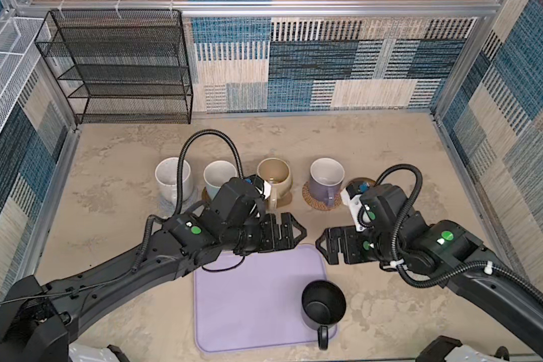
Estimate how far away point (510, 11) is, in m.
0.933
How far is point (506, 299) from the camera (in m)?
0.469
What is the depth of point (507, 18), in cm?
94.8
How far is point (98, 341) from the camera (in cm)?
82.9
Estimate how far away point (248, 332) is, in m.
0.805
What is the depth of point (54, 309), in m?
0.430
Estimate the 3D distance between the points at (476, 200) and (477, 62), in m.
0.388
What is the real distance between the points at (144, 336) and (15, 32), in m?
0.769
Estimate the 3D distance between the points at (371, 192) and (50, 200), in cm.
89.1
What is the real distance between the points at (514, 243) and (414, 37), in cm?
59.0
